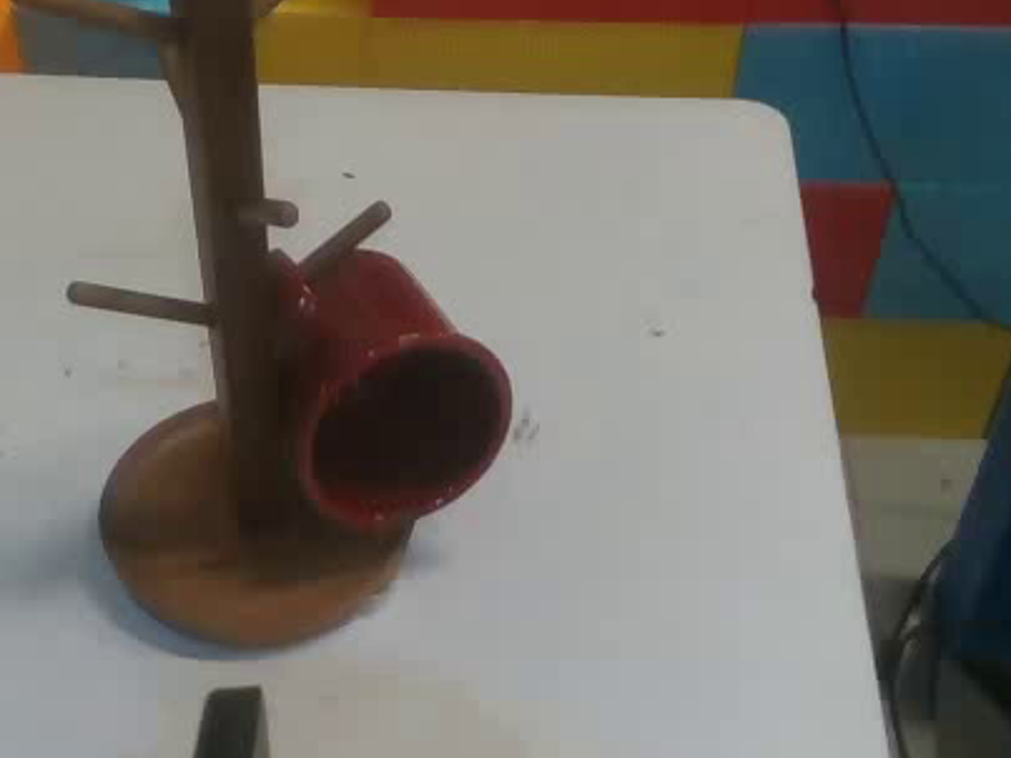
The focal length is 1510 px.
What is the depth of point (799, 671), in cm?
66.2
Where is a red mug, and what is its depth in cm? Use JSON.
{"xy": [400, 402], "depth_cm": 69.6}
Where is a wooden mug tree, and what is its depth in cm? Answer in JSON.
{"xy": [214, 540], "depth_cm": 70.2}
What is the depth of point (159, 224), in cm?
89.3
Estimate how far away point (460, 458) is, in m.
0.676
